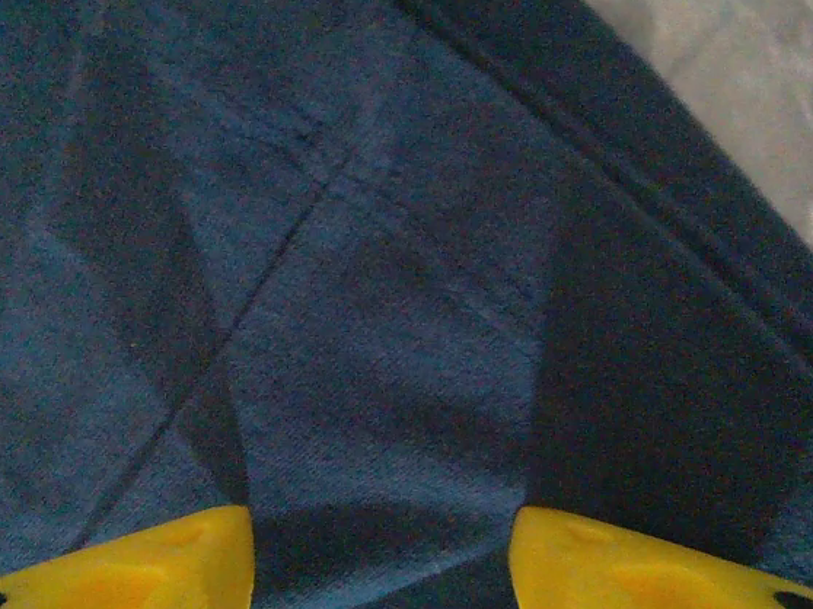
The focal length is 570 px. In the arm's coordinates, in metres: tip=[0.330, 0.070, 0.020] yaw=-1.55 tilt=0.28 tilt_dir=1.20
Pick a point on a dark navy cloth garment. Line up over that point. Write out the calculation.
Dark navy cloth garment: pixel (376, 261)
Spot straight below the gripper: (389, 526)
Gap right in the image ≈ -0.002 m
Gap up in the image ≈ 0.044 m
Image right, in the arm's axes = (cos(yaw), sin(yaw)) = (cos(-1.55), sin(-1.55)) = (0.021, -1.000)
Image up, in the arm's axes = (-sin(yaw), cos(yaw)) = (1.000, 0.021)
Move = gap right × image right + gap up × image up = -0.002 × (0.021, -1.000) + 0.044 × (1.000, 0.021) = (0.044, 0.003) m
New position = tip + move = (0.330, 0.070) + (0.044, 0.003) = (0.374, 0.073) m
Distance to move = √(0.044² + 0.003²) = 0.044 m
Lined up already (within 0.02 m)? 0.044 ≥ 0.02, so no
